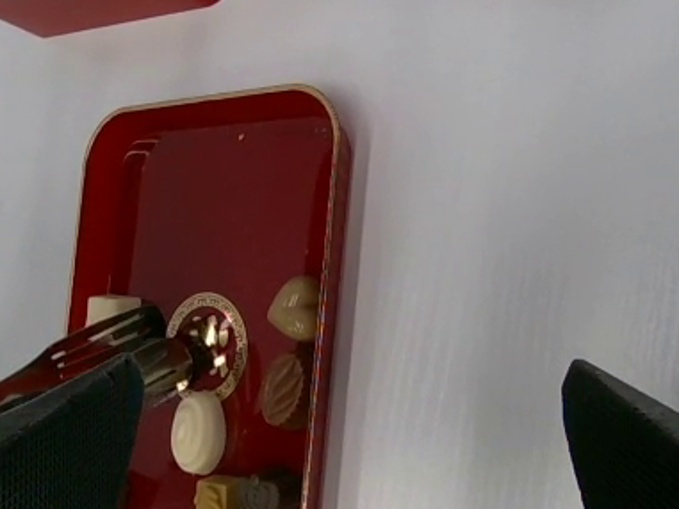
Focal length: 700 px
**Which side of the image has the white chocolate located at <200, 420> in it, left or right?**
left

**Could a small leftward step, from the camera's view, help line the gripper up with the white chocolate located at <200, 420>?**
yes

